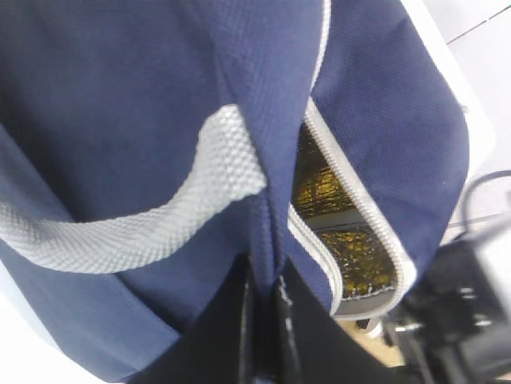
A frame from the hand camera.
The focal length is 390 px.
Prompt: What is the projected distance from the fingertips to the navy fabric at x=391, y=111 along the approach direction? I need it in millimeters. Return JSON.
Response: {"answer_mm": 66}

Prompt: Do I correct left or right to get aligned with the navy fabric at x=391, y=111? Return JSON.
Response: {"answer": "right"}

